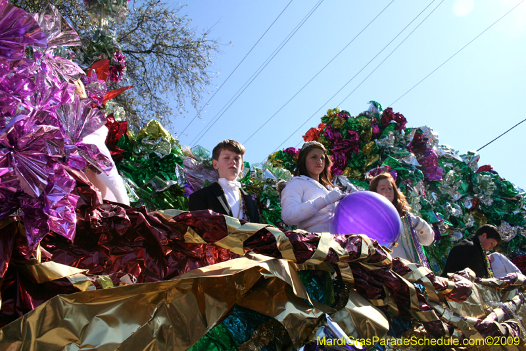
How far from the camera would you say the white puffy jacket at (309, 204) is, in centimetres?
316.0cm.

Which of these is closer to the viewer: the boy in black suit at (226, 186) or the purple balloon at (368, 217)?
The purple balloon.

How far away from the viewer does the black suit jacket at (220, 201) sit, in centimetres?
316.4cm.

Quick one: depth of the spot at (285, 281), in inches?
82.4in.

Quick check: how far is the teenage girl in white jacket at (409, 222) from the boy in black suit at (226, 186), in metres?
1.165m.

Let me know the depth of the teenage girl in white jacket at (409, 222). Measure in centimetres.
359.4cm.

